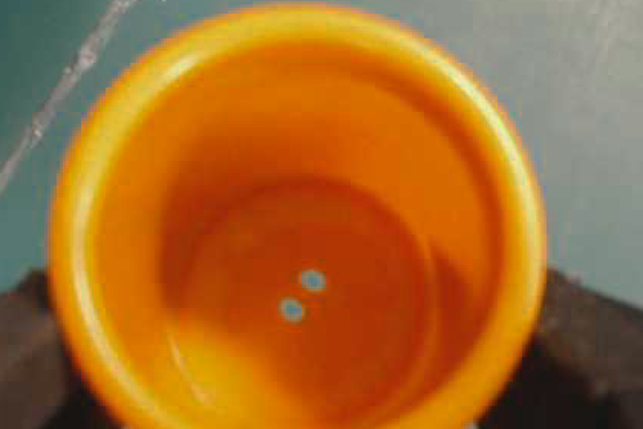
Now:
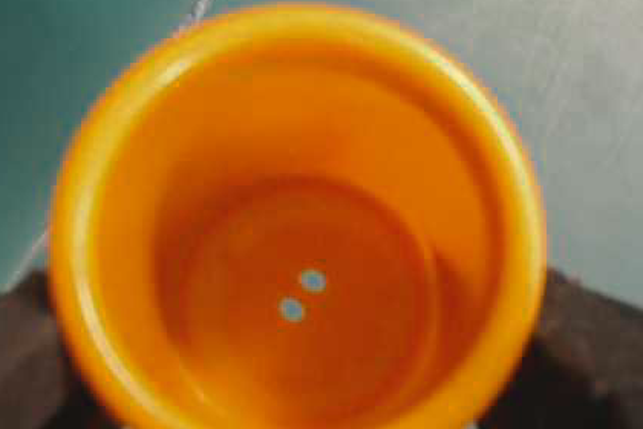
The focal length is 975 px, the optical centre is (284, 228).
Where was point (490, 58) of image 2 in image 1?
out of view
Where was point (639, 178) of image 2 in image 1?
out of view
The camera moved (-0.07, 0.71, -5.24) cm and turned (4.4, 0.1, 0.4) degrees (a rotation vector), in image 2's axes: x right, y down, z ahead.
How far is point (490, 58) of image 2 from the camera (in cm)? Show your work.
Match in image 1: out of view, so can't triangulate
Depth ~ 35.4 cm
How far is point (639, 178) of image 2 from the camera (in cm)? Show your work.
Match in image 1: out of view, so can't triangulate
Depth ~ 34.6 cm
